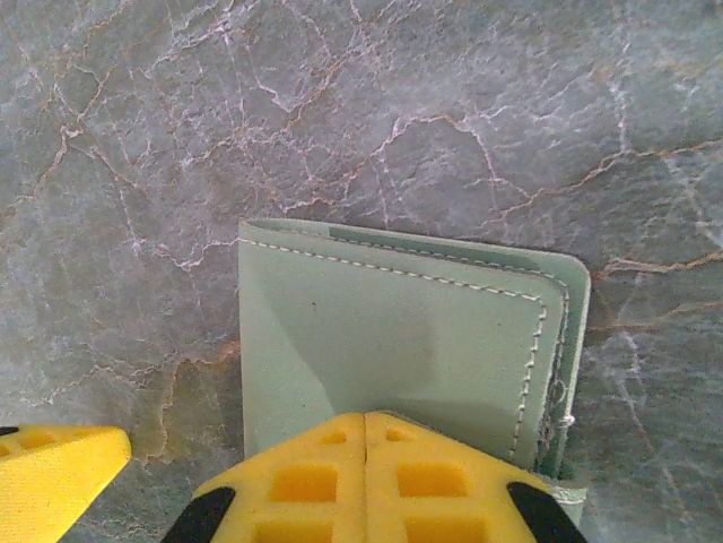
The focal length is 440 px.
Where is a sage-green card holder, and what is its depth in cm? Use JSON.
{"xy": [455, 336], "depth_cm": 8.8}
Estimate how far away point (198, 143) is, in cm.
12.8
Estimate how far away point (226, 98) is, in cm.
12.0
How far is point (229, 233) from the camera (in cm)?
12.8
